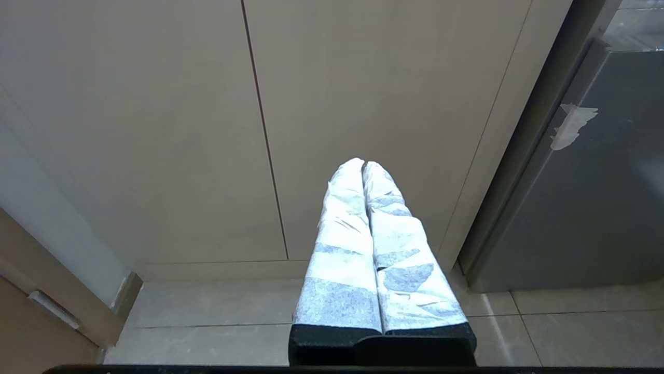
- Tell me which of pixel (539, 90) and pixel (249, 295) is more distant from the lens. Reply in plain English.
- The more distant is pixel (249, 295).
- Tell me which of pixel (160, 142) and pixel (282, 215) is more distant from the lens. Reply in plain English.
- The more distant is pixel (282, 215).
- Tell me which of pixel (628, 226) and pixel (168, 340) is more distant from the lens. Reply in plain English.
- The more distant is pixel (168, 340).
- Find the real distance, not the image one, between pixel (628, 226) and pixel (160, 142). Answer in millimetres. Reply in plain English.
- Somewhere around 1142 mm.
